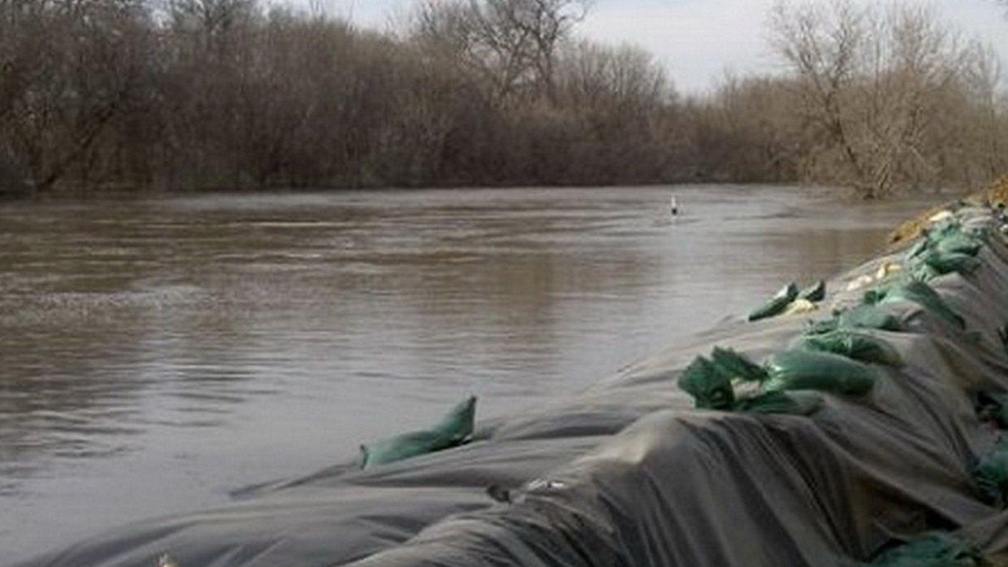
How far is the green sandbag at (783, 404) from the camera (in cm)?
544.1
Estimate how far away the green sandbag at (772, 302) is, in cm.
1108.6
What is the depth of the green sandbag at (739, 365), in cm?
594.9
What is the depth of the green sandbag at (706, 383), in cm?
538.7
